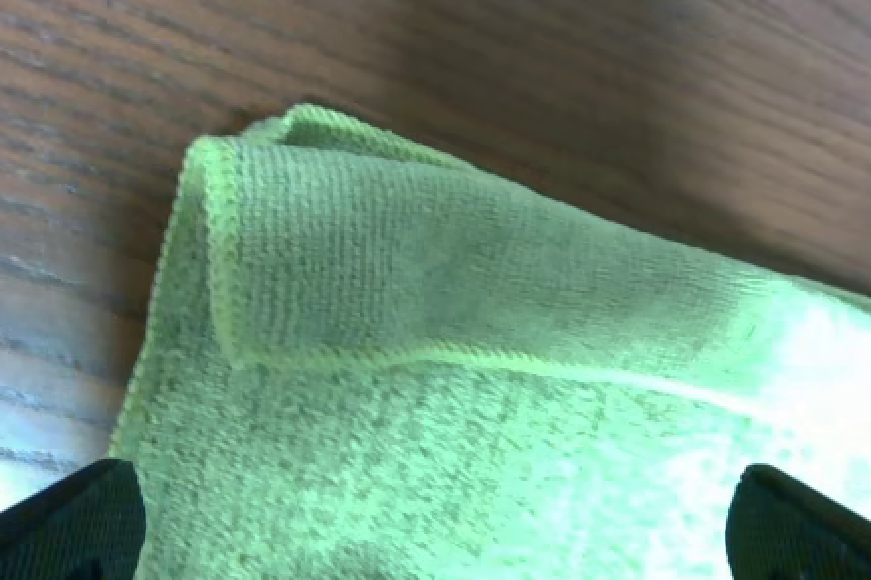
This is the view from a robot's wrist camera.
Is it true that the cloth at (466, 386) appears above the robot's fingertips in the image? Yes.
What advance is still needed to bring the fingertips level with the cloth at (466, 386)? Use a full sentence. Along where the gripper points, the separation between its tips and the cloth is 0.044 metres.
